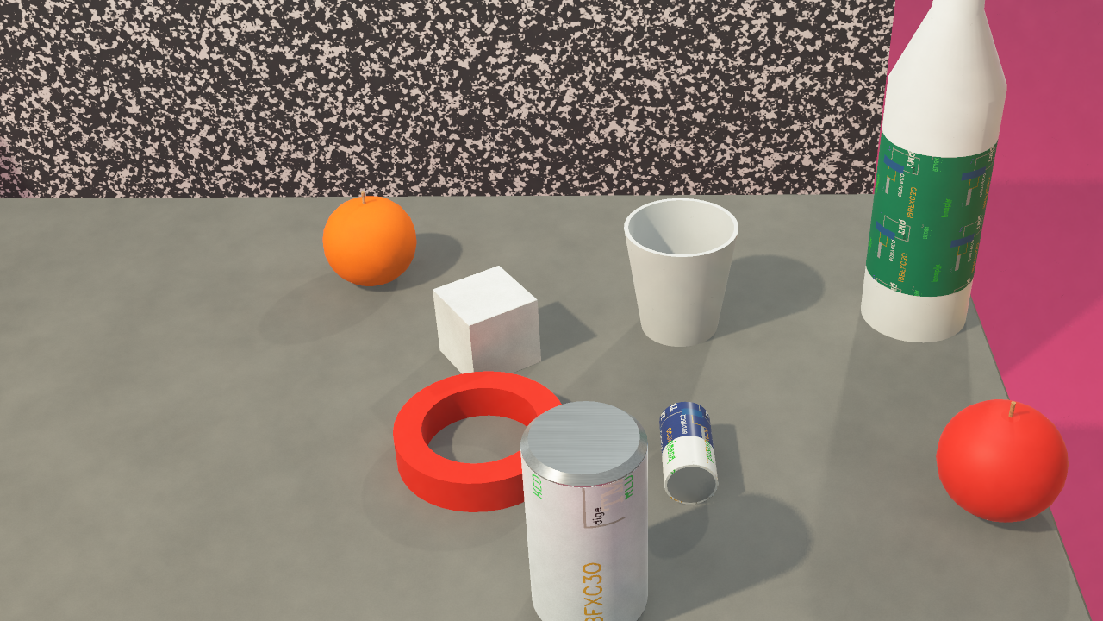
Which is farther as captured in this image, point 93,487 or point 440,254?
point 440,254

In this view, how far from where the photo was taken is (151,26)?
4.490ft

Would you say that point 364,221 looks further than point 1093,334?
No

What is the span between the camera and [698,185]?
1.434 m

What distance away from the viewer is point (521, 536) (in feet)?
2.468

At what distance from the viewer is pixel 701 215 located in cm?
90.9

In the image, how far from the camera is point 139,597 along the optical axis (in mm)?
725

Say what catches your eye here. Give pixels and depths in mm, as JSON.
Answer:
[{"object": "battery", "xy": [688, 453], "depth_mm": 758}, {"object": "cube", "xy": [488, 323], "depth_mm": 851}]

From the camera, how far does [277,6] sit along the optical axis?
134.5 cm

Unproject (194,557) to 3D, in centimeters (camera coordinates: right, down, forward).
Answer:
(-21.6, 15.0, 75.0)

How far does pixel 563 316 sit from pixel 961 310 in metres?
0.291

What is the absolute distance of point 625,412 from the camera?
653 mm

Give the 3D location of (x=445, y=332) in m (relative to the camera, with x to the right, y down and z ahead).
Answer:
(-0.076, 0.016, 0.888)

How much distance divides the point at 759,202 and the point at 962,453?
39.8 cm

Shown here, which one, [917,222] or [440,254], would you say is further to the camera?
[440,254]

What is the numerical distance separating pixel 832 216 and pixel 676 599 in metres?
0.450

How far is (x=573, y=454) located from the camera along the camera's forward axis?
0.628m

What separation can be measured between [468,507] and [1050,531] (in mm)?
350
